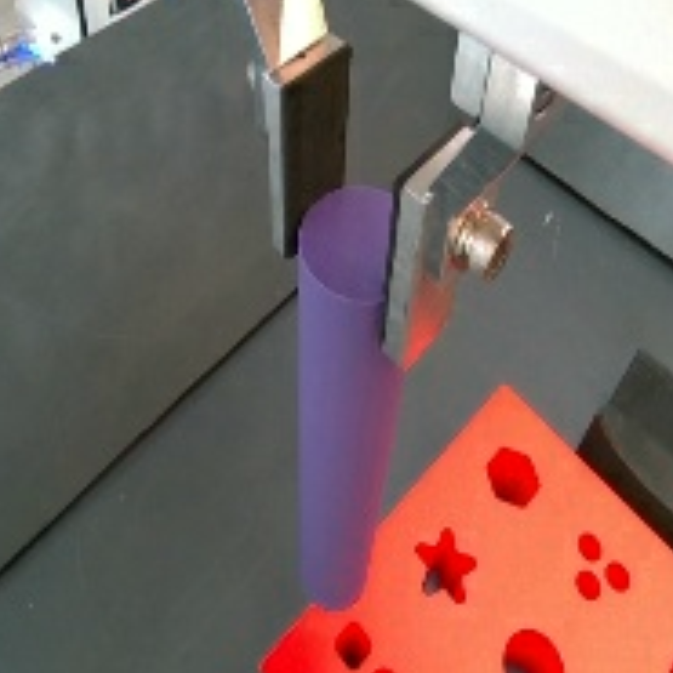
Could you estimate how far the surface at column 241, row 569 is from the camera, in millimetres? approximately 397 mm
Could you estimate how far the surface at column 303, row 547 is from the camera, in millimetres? approximately 248 mm
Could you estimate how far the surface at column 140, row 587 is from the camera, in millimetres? approximately 388 mm
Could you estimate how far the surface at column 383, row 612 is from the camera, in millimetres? approximately 335 mm
